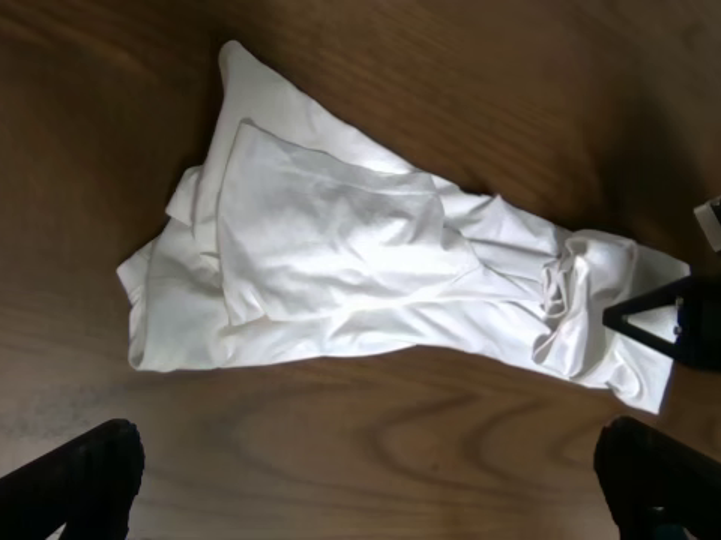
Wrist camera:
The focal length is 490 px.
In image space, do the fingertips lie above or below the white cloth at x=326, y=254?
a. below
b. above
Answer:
a. below
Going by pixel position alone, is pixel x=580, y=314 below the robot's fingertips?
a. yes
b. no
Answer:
b. no
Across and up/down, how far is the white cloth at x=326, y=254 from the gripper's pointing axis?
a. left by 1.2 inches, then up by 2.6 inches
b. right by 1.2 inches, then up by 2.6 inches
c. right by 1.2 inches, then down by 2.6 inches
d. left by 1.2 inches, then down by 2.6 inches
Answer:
d. left by 1.2 inches, then down by 2.6 inches
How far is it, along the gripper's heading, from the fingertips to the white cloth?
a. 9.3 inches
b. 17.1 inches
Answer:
a. 9.3 inches
